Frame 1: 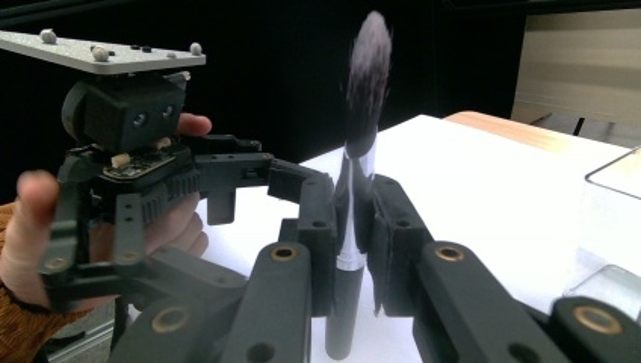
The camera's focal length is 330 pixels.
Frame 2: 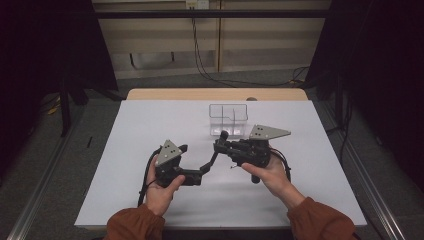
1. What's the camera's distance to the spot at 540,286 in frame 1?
Somewhere near 246 mm.
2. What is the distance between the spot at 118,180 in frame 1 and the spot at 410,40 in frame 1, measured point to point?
1028 mm or so.
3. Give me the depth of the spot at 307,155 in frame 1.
Estimated at 944 mm.
